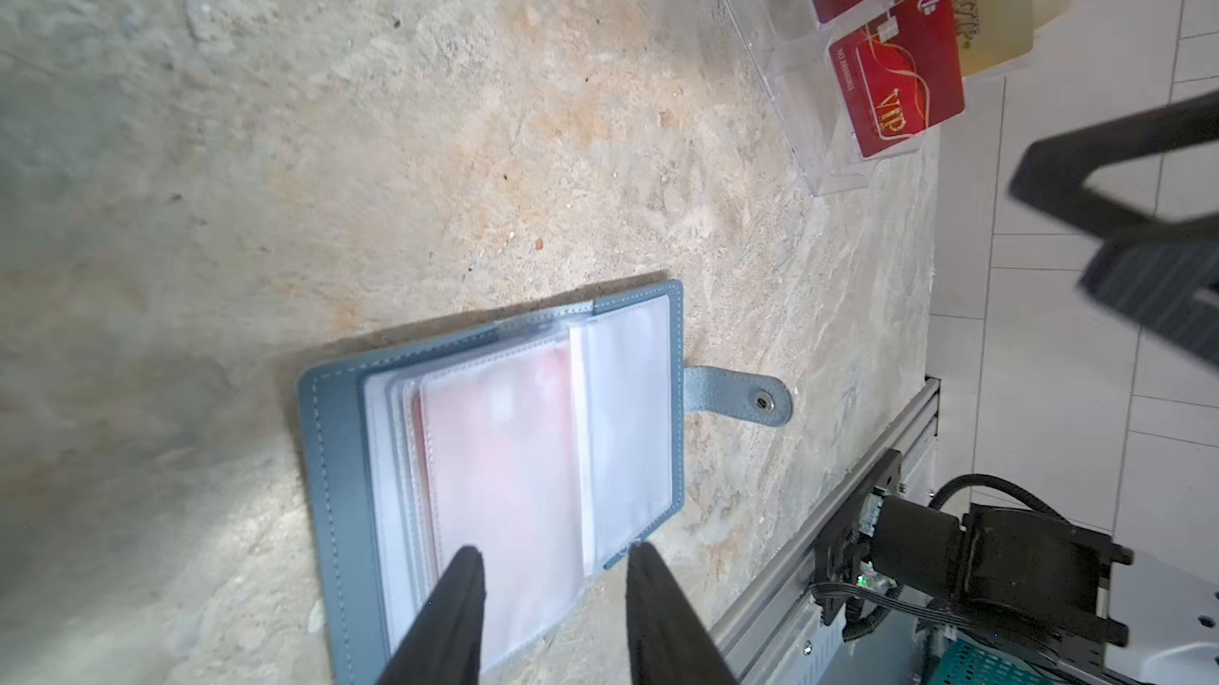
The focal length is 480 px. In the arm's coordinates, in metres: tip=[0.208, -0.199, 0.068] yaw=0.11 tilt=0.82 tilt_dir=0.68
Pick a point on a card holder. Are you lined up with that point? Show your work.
Card holder: pixel (499, 436)
Spot straight below the gripper: (422, 484)
Gap right in the picture: about 0.024 m
Gap up in the picture: about 0.007 m
Picture right, in the arm's axes = (cos(yaw), sin(yaw)) = (cos(0.11), sin(0.11)) = (0.994, 0.110)
Picture up, in the arm's axes = (-sin(yaw), cos(yaw)) = (-0.110, 0.994)
Move = gap right * picture right + gap up * picture up = 0.024 * (0.994, 0.110) + 0.007 * (-0.110, 0.994) = (0.023, 0.010) m
New position = tip + move = (0.208, -0.199) + (0.023, 0.010) = (0.231, -0.189) m
Length of the move = sqrt(0.023^2 + 0.010^2) = 0.025 m
Lined up (within 0.02 m)? 0.025 >= 0.02, so no
